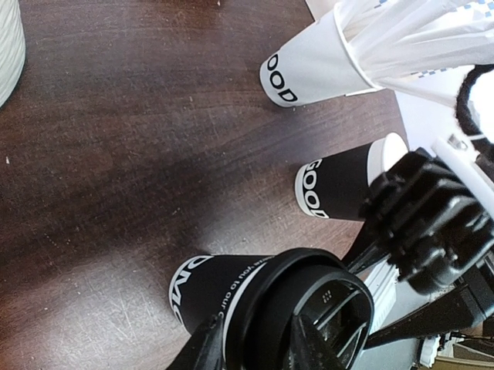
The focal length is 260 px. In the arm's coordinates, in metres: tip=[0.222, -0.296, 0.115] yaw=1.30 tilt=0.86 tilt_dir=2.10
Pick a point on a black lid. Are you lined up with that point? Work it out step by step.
Black lid: at (312, 304)
Where the gripper would land if lowered vertically: (256, 326)
Offset right in the image ≈ 0.025 m
Offset up in the image ≈ 0.006 m
Image right, in the arm's axes = (cos(yaw), sin(yaw)) = (cos(1.30), sin(1.30)) = (0.267, 0.964)
Image up, in the arm's axes = (-sin(yaw), cos(yaw)) = (-0.964, 0.267)
Move = offset right · image right + offset up · image up = 0.025 · (0.267, 0.964) + 0.006 · (-0.964, 0.267) = (0.001, 0.026) m
Target = tip + move = (0.222, -0.296) + (0.001, 0.026) = (0.223, -0.270) m
Length of the move = √(0.001² + 0.026²) = 0.026 m
Lined up (within 0.02 m)? 0.026 ≥ 0.02, so no
